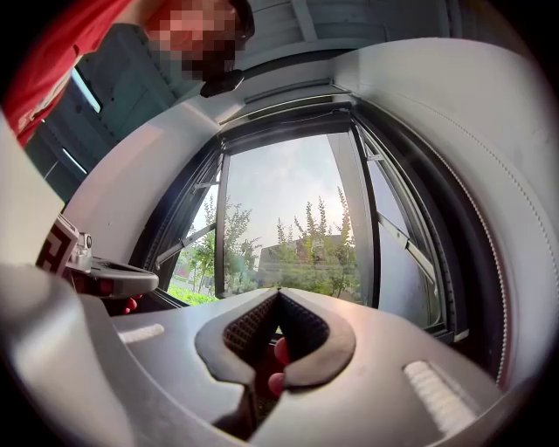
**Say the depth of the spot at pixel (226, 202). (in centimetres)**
65.1 centimeters

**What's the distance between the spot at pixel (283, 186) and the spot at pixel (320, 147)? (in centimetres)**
25.3 centimeters

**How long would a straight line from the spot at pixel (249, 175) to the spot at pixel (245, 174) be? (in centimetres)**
2.2 centimeters

